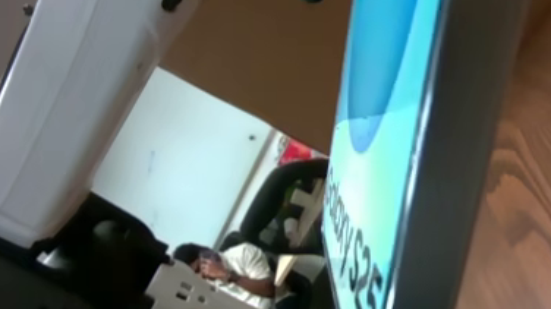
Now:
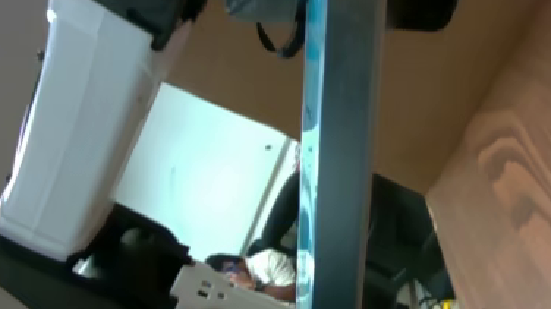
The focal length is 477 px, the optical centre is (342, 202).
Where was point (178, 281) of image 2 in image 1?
[154, 281]
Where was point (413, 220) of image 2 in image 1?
hidden
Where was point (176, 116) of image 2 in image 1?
[159, 98]
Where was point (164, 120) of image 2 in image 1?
[146, 102]
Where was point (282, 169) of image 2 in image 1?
[264, 160]
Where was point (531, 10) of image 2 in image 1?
[538, 20]
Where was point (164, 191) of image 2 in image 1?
[141, 174]
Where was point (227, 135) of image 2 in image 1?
[211, 122]
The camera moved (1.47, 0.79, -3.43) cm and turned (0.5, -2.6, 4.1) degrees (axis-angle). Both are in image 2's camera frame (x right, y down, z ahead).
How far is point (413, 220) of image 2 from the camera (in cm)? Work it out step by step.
In image 1: hidden, so can't triangulate
Depth ≈ 157.8 cm
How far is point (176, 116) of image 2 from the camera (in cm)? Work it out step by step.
In image 1: (159, 98)
Lens distortion: small
Corrected for the turn = (159, 98) rotated by (-0.5, 2.6, -4.1) degrees = (177, 116)
Disparity in x = 177 − 176 = 1 px, too small to triangulate
Depth ≈ 247.0 cm
